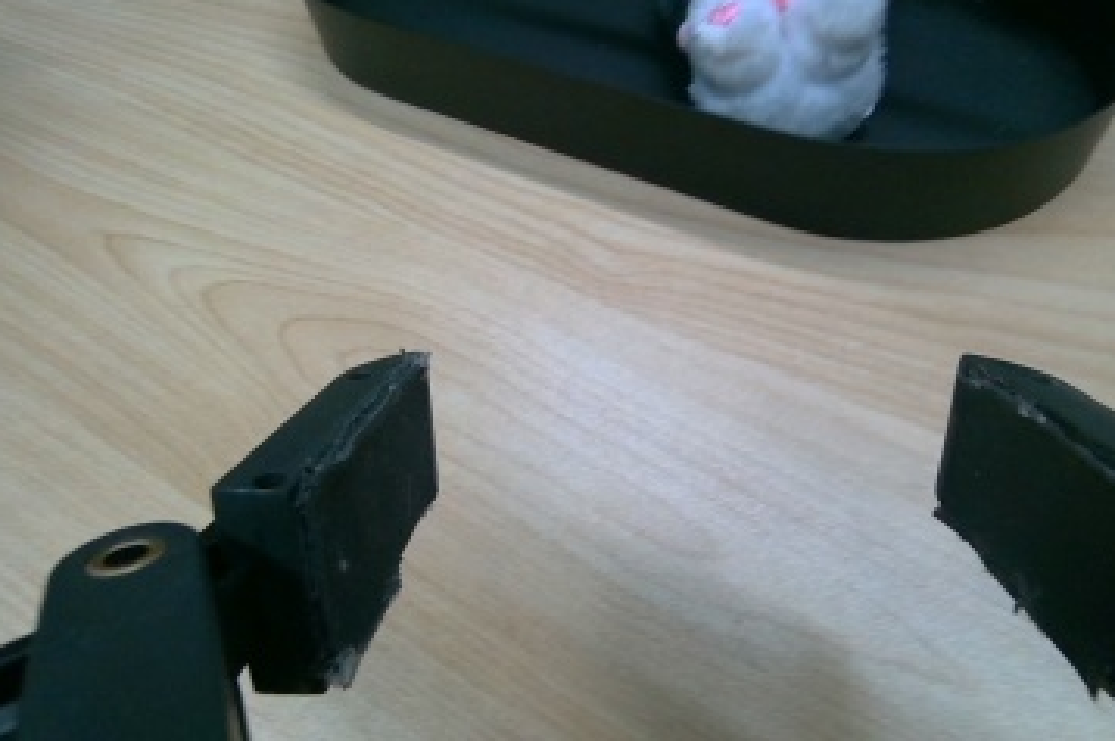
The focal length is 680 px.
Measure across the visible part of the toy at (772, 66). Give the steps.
Actual size ≈ 5.4 cm
Edges: (692, 66), (886, 66)
Apparent size = 886 − 692 = 194 px
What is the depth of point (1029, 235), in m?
0.18
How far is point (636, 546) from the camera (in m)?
0.14
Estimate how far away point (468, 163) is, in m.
0.21
